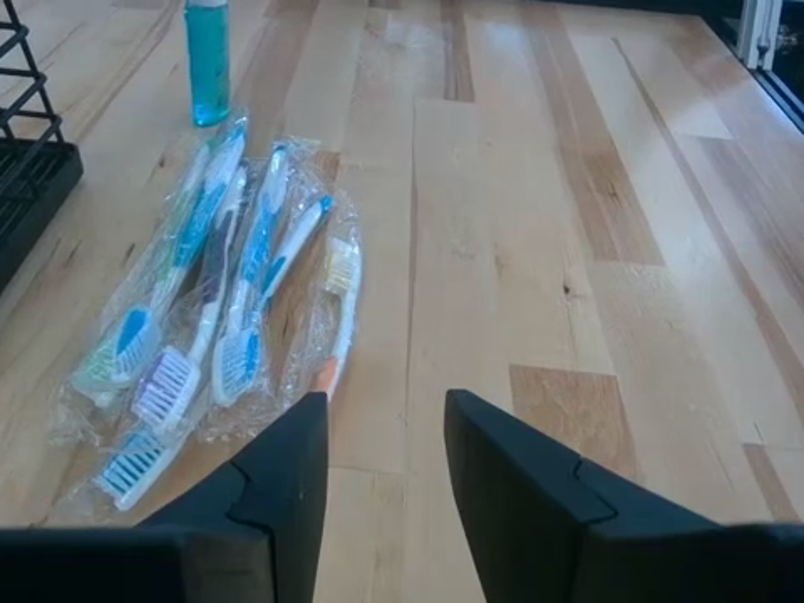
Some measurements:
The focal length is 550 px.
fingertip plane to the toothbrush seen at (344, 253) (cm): 15
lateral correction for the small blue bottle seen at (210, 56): left
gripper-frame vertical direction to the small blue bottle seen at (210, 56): up
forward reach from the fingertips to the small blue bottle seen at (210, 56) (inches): 10
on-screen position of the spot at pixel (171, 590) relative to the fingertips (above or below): below
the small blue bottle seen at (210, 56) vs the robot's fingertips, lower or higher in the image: higher
